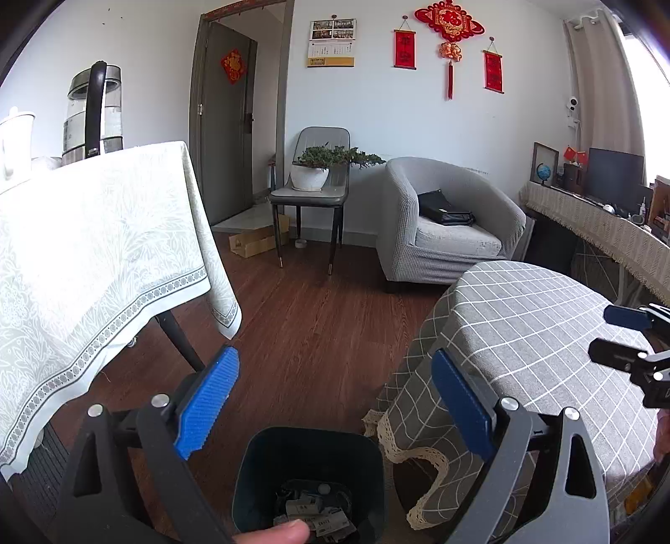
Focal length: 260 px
| distance camera to point (479, 421) | 65 mm |
| distance camera to point (170, 327) | 507 mm |
| distance camera to point (284, 271) | 1461 mm |
